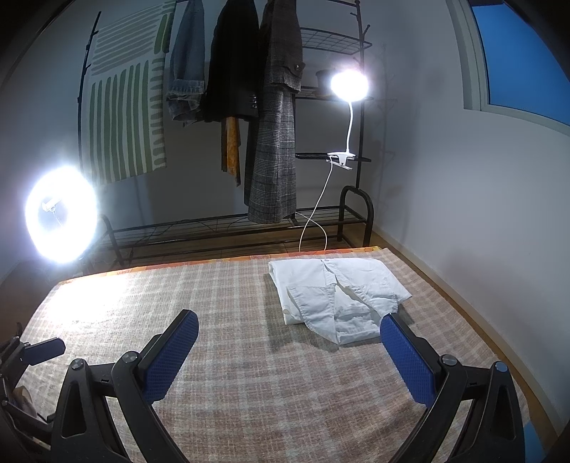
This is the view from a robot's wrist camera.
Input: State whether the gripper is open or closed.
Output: It is open.
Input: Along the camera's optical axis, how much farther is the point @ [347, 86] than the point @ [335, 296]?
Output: From the camera, the point @ [347, 86] is more distant than the point @ [335, 296] by 0.213 m.
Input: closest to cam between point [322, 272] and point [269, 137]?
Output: Out of point [322, 272] and point [269, 137], closest to the camera is point [322, 272].
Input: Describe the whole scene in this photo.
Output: A robot's gripper jaws with blue pads reach over a surface covered in a brownish plaid cloth, where a rumpled white piece of fabric lies. Behind it, a dark metal rack holds hanging clothes and a striped cloth, and two bright lights shine in the room. A window shows blue at the upper right.
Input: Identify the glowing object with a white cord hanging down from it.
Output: It is a lamp clipped to the metal rack.
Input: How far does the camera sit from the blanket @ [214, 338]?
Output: The blanket @ [214, 338] has a depth from the camera of 0.331 m.
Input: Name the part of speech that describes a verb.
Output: An adverb
